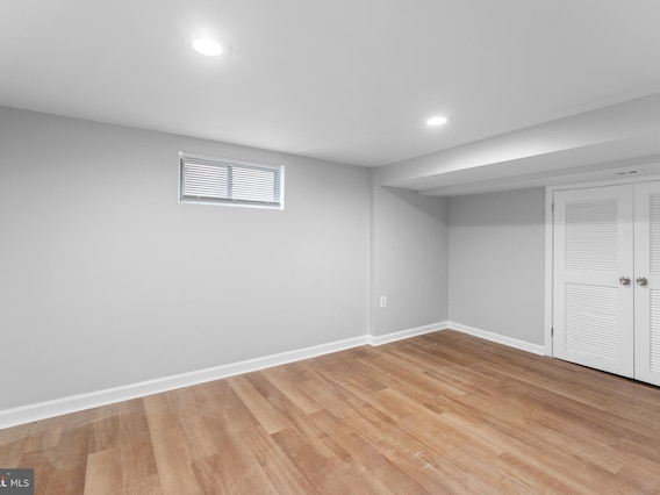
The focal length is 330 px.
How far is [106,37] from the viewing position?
4.94 feet

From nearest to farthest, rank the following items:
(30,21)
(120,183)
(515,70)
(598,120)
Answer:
(30,21)
(515,70)
(598,120)
(120,183)

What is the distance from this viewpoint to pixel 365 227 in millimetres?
4097

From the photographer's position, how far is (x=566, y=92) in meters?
2.01

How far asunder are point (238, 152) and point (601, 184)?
3.64 meters

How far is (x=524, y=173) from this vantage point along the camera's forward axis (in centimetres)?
320

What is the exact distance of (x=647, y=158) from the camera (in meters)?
2.55

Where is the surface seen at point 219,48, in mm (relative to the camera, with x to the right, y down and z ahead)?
(-543, -973, 1586)

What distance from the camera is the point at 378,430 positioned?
228cm

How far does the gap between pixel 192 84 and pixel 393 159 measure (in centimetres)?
232

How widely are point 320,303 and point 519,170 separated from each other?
2407 mm

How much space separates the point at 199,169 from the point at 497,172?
112 inches

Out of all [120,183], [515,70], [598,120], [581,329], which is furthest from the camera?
[581,329]

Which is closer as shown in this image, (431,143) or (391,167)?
(431,143)

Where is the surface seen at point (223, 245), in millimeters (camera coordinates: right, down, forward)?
(-1023, -17, 3118)

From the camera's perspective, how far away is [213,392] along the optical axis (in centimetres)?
282

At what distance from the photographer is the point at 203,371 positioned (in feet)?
9.86

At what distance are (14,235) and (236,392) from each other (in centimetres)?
203

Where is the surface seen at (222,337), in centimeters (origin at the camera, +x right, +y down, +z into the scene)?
(-103, 86, 312)

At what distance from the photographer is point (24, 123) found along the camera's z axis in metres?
2.31

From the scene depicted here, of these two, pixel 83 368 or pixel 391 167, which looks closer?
pixel 83 368

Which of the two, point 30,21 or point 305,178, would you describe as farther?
point 305,178

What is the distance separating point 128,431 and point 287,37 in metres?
2.64
